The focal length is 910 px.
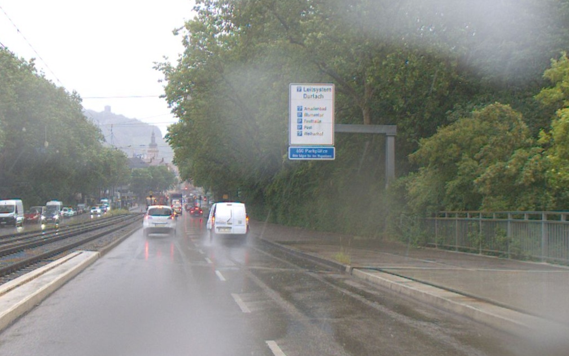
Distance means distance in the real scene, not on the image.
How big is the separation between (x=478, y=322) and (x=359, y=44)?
2625 cm

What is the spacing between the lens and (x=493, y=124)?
2679 cm

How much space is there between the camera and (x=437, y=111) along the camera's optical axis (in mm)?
40939

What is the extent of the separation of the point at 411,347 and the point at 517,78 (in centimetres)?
2490

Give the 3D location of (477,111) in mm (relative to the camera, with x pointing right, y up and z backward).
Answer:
(6554, 2174, -31991)

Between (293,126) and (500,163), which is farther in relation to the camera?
(293,126)

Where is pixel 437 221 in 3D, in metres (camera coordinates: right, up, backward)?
(5.15, -1.43, -31.56)

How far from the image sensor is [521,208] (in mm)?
25098

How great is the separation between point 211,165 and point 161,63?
30.4m

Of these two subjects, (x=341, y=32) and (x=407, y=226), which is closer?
(x=407, y=226)

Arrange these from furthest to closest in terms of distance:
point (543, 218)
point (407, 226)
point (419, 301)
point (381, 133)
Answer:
point (381, 133), point (407, 226), point (543, 218), point (419, 301)

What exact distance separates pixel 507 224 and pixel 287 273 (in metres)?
14.8

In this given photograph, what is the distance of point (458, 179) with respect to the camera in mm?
28795

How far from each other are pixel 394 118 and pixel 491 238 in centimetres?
1892

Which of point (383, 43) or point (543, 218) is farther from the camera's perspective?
point (383, 43)

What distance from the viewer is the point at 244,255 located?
39.3 meters

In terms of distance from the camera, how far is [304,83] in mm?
38957

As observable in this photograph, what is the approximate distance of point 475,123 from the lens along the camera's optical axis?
1202 inches

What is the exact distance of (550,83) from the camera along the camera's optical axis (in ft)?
109

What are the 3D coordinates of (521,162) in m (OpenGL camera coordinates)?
(6.33, 0.39, -25.21)

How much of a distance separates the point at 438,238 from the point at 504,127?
18.0 feet

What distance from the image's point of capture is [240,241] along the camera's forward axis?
1527 inches

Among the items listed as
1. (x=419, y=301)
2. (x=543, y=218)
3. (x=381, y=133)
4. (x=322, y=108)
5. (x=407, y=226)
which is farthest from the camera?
(x=381, y=133)
